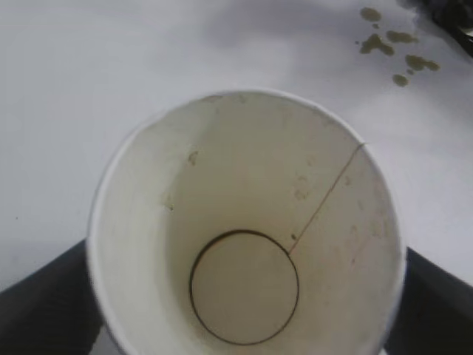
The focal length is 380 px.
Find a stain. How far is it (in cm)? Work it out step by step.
Location: (373, 42)
Endpoints: (362, 43), (388, 45)
Size in the image = √((388 - 362)² + (45 - 43)²) = 26 px
Actual size ≈ 2.1 cm
Distance from the camera = focal length × actual size / size in the image = 380 × 2.1 / 26 = 30.7 cm
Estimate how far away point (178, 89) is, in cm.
26.5
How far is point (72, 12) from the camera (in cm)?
28.7
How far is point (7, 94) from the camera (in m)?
0.25
